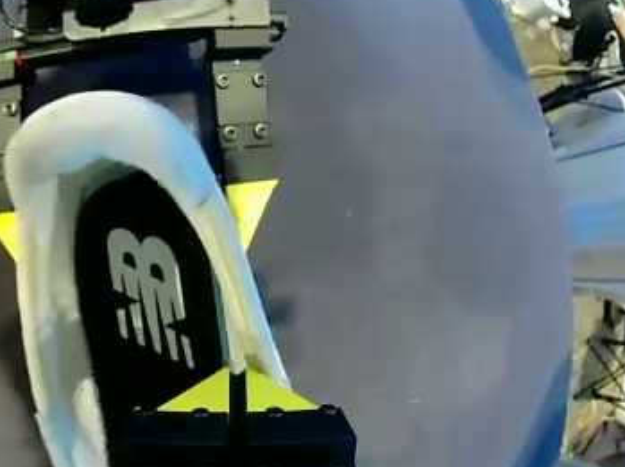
Q: what depth is the black insole at x=149, y=296 at
[millimetres]
A: Its depth is about 138 mm.
Q: What's the depth of pixel x=450, y=117 in this frame (millimetres)?
A: Estimated at 258 mm.
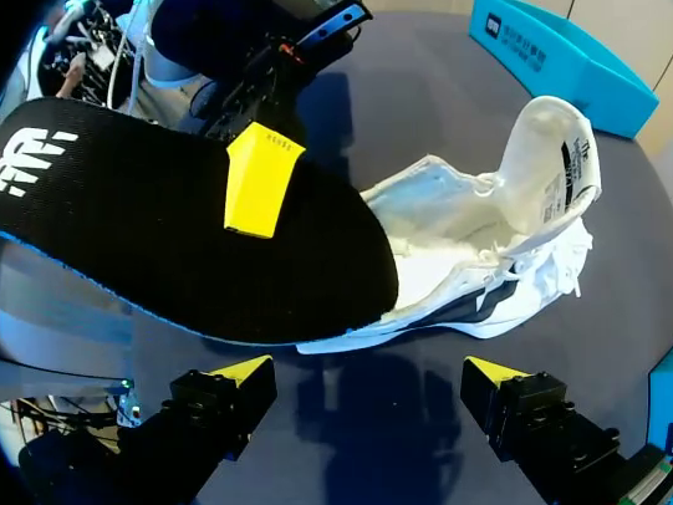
Q: what depth is pixel x=157, y=228 at
[millimetres]
A: Its depth is about 71 mm.
Q: What's the depth of pixel x=484, y=121 in this frame (millimetres)?
A: Estimated at 282 mm.
